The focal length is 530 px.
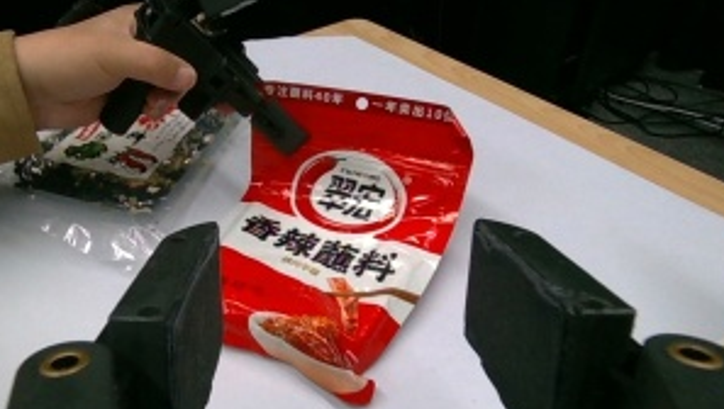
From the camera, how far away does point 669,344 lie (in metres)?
0.071

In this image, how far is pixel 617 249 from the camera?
0.378m

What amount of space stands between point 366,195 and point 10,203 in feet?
0.904

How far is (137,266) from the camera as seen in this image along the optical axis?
13.59 inches

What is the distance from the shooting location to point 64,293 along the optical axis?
327mm

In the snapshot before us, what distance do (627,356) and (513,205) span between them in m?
0.345

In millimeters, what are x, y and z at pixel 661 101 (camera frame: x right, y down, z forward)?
(993, -344, 1902)

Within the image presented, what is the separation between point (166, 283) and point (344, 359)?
21.8cm

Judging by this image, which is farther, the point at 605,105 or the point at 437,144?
the point at 605,105

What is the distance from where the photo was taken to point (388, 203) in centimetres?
38.4

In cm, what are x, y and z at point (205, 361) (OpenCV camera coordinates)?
(-2.5, 2.5, 8.2)

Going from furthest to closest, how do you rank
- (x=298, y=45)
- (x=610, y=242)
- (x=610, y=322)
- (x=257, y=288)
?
(x=298, y=45) > (x=610, y=242) > (x=257, y=288) > (x=610, y=322)

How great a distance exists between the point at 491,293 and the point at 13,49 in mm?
354

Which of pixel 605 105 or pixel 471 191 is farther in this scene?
pixel 605 105

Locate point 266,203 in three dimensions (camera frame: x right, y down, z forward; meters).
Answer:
(-0.071, -0.001, 0.391)

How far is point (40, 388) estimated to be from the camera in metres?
0.055

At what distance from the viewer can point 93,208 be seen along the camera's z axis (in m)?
0.377

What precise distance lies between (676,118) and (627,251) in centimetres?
169.8

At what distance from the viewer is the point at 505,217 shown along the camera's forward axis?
0.400m

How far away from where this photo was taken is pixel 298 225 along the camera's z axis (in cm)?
37.5

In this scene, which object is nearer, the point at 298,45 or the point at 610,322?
the point at 610,322

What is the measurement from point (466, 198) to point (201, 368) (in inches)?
13.92

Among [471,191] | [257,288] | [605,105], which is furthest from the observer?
[605,105]
